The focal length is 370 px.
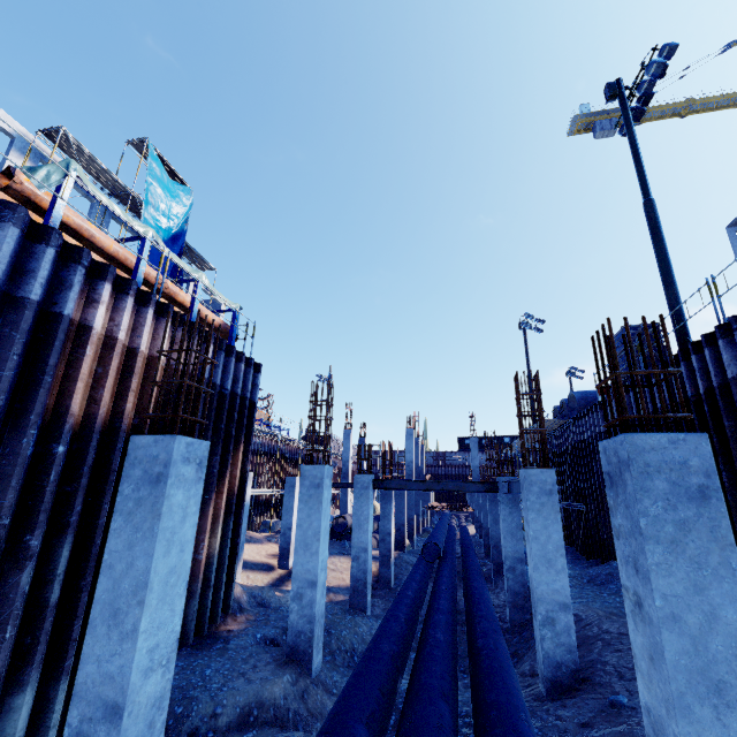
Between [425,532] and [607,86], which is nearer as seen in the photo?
[607,86]

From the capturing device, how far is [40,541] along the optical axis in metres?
5.38

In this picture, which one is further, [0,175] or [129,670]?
[0,175]

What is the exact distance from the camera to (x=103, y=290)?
6.46 metres

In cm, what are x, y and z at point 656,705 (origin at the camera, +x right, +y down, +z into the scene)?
(217, 254, 278)

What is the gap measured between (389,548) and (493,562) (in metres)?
4.55

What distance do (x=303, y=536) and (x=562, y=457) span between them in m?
17.4

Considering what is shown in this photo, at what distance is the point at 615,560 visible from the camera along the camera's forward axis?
14195 mm

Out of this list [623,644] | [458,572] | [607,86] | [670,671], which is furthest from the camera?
[458,572]

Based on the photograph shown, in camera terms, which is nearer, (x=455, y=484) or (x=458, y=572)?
(x=455, y=484)

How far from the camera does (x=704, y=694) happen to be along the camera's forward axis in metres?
2.53

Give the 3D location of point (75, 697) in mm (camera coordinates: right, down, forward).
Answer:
(-2745, 3079, 3451)

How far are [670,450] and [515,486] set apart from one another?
27.3ft

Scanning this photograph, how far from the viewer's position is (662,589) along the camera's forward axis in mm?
2758

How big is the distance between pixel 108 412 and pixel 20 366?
1.62 m

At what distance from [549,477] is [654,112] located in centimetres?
6853

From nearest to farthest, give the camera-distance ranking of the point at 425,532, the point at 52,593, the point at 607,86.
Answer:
the point at 52,593 < the point at 607,86 < the point at 425,532

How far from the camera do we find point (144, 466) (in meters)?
4.05

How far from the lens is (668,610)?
107 inches

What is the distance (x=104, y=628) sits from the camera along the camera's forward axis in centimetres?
359

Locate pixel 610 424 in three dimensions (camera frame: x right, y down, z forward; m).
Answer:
(2.30, 0.53, 3.49)

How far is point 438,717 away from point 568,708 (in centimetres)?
358

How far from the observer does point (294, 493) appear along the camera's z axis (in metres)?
18.8
